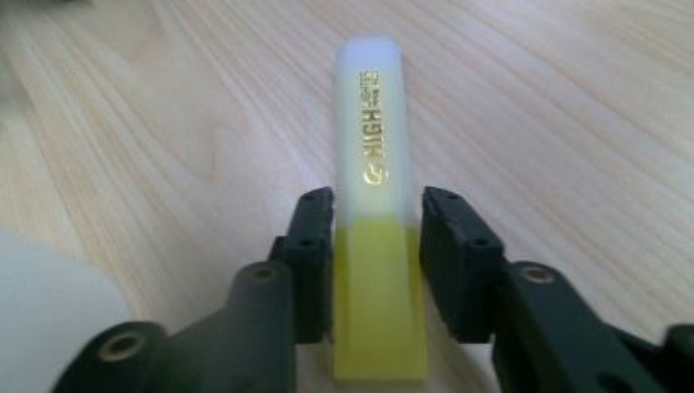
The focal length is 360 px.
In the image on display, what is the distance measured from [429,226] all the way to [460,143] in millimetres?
54

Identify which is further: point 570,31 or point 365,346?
point 570,31

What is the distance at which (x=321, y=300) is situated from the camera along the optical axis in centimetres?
7.6

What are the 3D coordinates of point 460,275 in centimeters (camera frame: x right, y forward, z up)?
(2.3, 7.2, -1.6)

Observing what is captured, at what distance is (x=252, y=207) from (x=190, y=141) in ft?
0.14

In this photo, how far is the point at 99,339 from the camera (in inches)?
2.25

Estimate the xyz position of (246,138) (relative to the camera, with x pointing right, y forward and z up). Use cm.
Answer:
(-3.9, 13.8, 2.2)

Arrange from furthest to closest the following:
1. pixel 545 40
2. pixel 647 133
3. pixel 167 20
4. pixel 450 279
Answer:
1. pixel 167 20
2. pixel 545 40
3. pixel 647 133
4. pixel 450 279

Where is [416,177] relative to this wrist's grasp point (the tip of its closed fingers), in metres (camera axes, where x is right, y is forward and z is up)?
(0.016, 0.012, 0.013)

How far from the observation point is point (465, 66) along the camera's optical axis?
14.8 cm

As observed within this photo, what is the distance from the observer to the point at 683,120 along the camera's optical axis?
128 mm

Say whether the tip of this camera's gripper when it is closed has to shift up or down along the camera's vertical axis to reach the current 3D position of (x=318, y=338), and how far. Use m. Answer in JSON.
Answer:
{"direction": "down", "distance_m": 0.025}

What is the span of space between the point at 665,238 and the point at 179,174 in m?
0.16

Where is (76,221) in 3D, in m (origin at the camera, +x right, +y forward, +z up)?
(-0.097, 0.127, -0.009)

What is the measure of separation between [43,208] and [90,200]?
0.02 metres

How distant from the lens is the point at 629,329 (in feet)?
0.32

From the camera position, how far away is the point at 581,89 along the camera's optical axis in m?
0.14

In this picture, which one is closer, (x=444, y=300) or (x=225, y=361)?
(x=225, y=361)

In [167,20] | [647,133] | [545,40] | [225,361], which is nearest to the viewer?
[225,361]

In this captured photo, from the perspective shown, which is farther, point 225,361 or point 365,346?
point 365,346

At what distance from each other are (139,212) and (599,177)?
0.16 m

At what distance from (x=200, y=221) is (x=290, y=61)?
0.08 m

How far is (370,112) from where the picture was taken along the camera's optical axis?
0.391 feet

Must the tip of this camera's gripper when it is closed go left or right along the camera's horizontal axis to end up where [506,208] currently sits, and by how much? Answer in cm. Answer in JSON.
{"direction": "right", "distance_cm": 4.4}

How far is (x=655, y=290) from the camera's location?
0.10m

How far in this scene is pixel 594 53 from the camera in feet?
0.48

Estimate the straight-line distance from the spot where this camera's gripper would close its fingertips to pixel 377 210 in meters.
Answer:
0.02
